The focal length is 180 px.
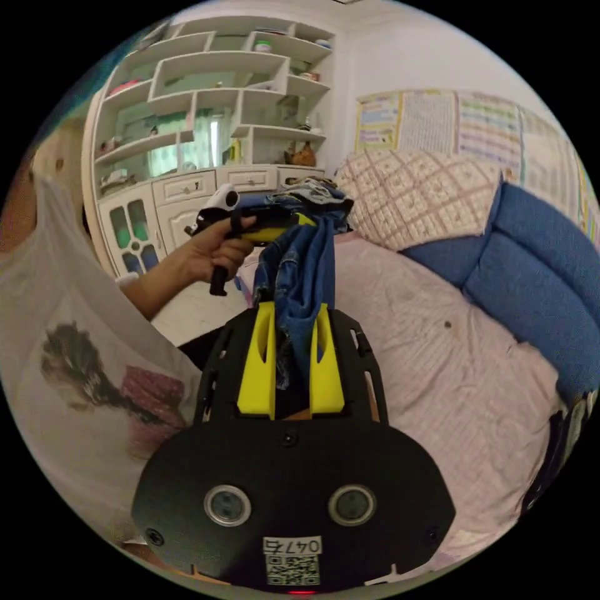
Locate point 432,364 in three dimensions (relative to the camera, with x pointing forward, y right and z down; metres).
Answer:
(0.437, 0.397, 0.177)

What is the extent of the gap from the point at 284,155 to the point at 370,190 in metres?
1.907

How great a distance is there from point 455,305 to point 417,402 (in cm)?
59.1

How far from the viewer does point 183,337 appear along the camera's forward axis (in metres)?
1.358

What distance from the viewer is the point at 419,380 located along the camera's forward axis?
0.403 metres

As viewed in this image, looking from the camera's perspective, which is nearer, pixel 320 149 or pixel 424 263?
pixel 424 263

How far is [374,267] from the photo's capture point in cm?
89.1

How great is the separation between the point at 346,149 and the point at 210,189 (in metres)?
1.573

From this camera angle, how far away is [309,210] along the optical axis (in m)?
1.089

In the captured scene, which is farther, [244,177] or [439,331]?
[244,177]

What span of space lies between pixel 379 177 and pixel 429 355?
49.14 inches

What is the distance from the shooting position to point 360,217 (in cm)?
117.9

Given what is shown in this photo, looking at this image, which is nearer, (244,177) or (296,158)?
(244,177)

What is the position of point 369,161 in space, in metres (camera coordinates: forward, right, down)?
(1.080, 0.540, -1.167)

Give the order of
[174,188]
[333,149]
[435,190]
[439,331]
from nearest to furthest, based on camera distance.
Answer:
[439,331], [435,190], [174,188], [333,149]

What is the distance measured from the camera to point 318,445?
0.044 metres

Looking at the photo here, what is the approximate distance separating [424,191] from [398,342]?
3.125 ft

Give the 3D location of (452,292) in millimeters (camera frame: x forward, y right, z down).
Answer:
(743, 808, -75)

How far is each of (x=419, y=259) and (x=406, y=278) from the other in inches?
9.61

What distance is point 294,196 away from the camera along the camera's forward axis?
1064mm

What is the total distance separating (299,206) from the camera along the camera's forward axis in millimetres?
1073

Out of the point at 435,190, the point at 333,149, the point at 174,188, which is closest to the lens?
the point at 435,190

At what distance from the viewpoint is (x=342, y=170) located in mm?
1298
